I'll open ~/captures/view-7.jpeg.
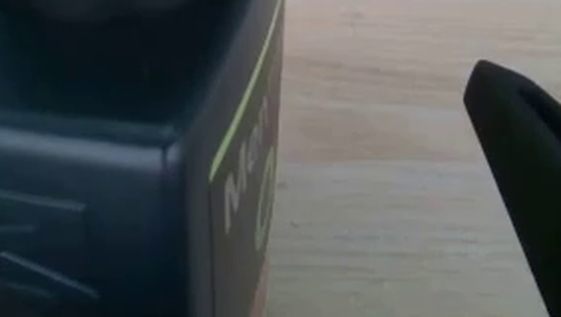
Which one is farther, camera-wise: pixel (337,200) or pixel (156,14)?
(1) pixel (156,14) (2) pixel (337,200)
(2)
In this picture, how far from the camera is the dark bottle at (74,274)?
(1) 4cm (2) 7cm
(2)
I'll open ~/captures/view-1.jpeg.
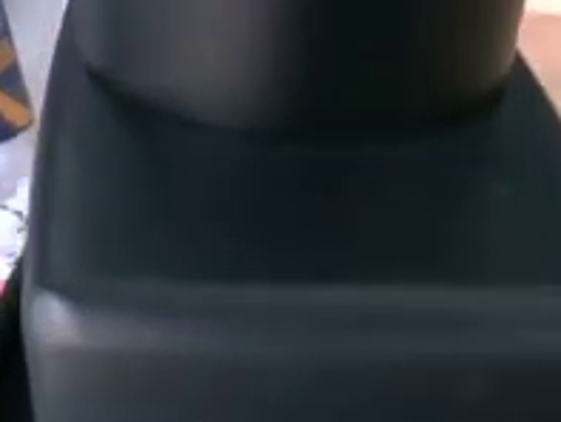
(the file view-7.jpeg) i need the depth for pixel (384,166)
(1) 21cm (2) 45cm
(1)
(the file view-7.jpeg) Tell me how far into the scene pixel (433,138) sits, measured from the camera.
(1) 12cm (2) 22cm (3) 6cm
(2)
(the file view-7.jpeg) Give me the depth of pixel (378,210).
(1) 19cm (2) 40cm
(1)
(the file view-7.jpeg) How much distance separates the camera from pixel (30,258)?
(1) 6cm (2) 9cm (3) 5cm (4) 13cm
(1)
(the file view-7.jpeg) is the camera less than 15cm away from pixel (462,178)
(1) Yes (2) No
(2)
